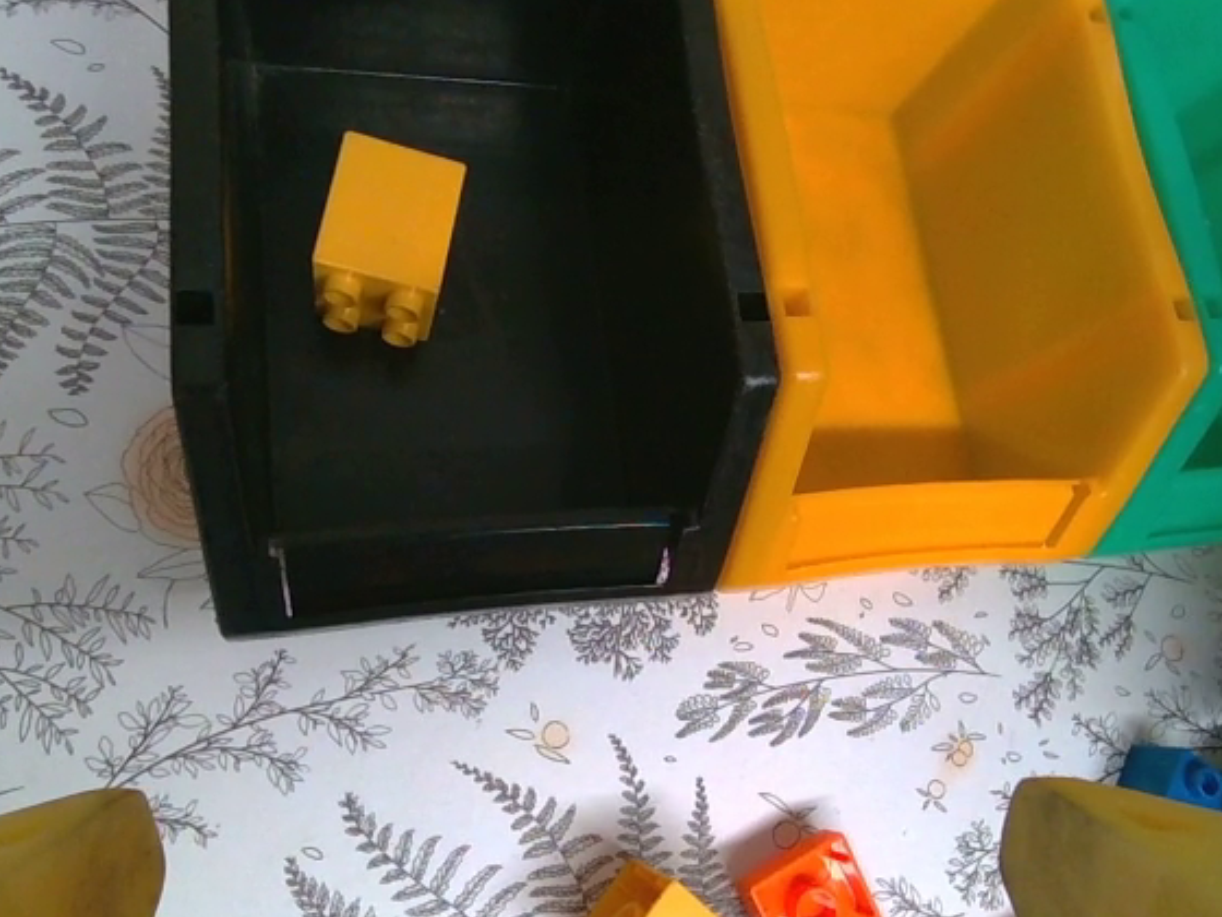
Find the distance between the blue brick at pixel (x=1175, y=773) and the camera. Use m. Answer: about 0.255 m
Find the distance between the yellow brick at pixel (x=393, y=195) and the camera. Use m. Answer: about 0.215 m
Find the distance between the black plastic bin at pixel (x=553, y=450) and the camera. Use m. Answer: about 0.245 m
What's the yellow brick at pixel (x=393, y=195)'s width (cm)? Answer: about 3.1 cm
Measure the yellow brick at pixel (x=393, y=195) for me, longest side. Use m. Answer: about 0.047 m
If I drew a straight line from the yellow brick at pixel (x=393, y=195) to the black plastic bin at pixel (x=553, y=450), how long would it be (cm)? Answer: about 8.0 cm
